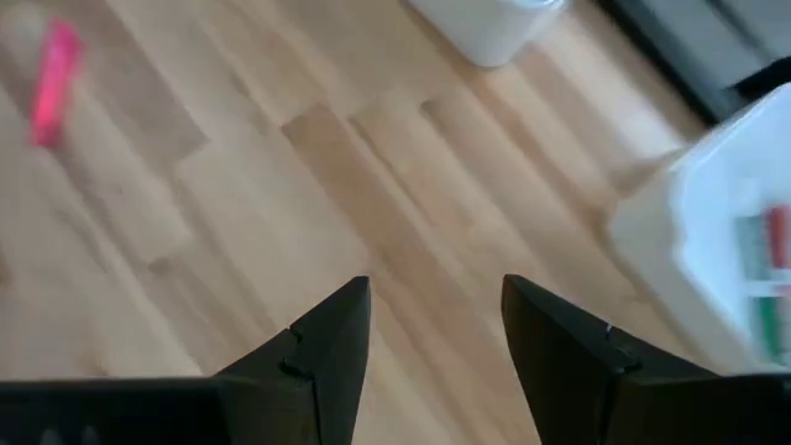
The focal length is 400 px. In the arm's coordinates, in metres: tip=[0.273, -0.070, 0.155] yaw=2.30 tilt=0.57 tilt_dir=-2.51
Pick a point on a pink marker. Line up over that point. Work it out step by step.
Pink marker: at (52, 77)
Going straight down, the gripper lands at: (402, 300)
Gap right in the picture ≈ -0.238 m
Gap up in the picture ≈ 0.145 m
Picture right, in the arm's axes = (cos(yaw), sin(yaw)) = (cos(2.30), sin(2.30)) = (-0.666, 0.746)
Picture up, in the arm's axes = (-sin(yaw), cos(yaw)) = (-0.746, -0.666)
Move = gap right × picture right + gap up × picture up = -0.238 × (-0.666, 0.746) + 0.145 × (-0.746, -0.666) = (0.050, -0.274) m
New position = tip + move = (0.273, -0.070) + (0.050, -0.274) = (0.323, -0.344) m
Length of the move = √(0.050² + (-0.274)²) = 0.279 m
Already lined up (within 0.02 m)? 0.279 ≥ 0.02, so no
